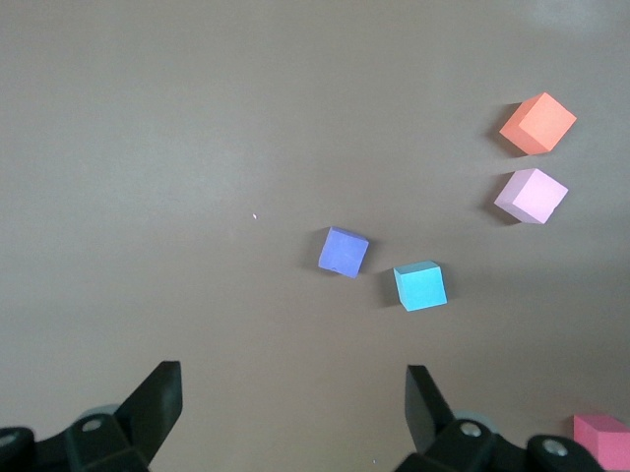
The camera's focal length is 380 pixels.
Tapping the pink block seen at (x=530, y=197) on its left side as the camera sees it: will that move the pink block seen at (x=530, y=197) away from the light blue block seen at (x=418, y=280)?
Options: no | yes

yes

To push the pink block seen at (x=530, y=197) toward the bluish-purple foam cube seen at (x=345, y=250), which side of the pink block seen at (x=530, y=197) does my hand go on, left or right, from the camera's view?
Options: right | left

right

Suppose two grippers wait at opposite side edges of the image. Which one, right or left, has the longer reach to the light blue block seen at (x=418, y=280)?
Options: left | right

left

